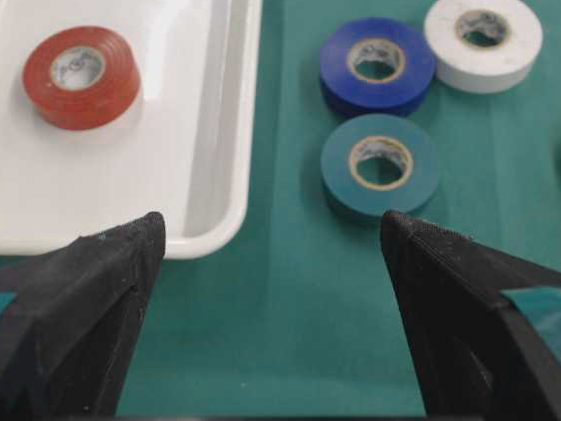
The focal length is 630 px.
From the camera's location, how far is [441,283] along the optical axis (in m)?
0.124

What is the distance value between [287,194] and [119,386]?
267 mm

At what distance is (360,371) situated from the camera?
13.35 inches

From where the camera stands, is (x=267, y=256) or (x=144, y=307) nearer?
(x=144, y=307)

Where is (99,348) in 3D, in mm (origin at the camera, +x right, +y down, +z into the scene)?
(-38, 29, 132)

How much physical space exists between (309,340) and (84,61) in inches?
9.61

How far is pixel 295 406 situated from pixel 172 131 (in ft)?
0.635

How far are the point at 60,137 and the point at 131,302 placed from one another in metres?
0.305

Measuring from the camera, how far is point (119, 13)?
467 mm

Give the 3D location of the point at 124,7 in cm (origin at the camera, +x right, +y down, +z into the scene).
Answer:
(-11.8, -15.3, 47.0)

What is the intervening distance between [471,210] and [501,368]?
0.292 metres

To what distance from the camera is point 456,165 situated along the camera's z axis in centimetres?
39.8

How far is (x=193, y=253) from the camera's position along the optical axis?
0.332 metres

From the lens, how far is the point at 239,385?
33.7 cm

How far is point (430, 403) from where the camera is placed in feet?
0.436

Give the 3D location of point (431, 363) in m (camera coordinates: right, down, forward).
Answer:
(0.032, 0.032, 0.133)

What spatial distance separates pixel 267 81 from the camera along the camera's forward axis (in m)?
0.433

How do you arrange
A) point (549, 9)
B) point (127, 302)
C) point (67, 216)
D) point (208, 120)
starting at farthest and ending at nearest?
point (549, 9), point (208, 120), point (67, 216), point (127, 302)

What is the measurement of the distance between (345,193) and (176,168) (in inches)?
4.36

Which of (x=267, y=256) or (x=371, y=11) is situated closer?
(x=267, y=256)

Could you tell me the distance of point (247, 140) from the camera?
1.185 ft

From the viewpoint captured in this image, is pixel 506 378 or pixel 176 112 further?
pixel 176 112

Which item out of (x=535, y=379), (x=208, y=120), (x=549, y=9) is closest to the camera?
(x=535, y=379)
